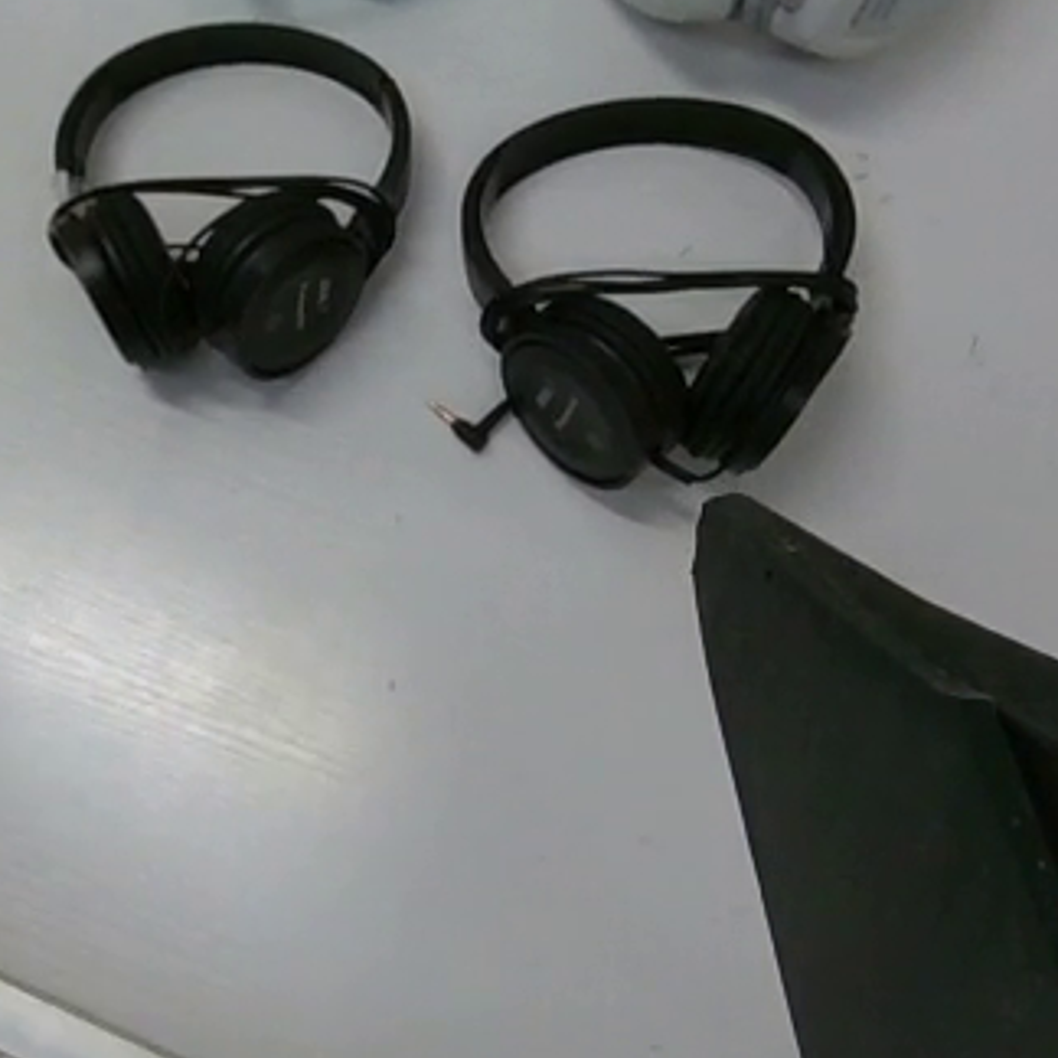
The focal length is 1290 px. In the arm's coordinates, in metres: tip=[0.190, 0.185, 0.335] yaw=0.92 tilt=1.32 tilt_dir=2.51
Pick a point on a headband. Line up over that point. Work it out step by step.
Headband: pixel (628, 122)
Where the gripper would land: (459, 818)
Offset right in the picture ≈ 0.079 m
Offset up in the picture ≈ 0.271 m
Picture right, in the arm's axes = (cos(yaw), sin(yaw)) = (cos(0.92), sin(0.92)) = (0.606, 0.796)
Picture up, in the arm's axes = (-sin(yaw), cos(yaw)) = (-0.796, 0.606)
Move = offset right · picture right + offset up · picture up = 0.079 · (0.606, 0.796) + 0.271 · (-0.796, 0.606) = (-0.168, 0.227) m
New position = tip + move = (0.190, 0.185) + (-0.168, 0.227) = (0.022, 0.412) m
Distance to move = √((-0.168)² + 0.227²) = 0.282 m
Lined up before the move (within 0.02 m)? 0.282 ≥ 0.02, so no
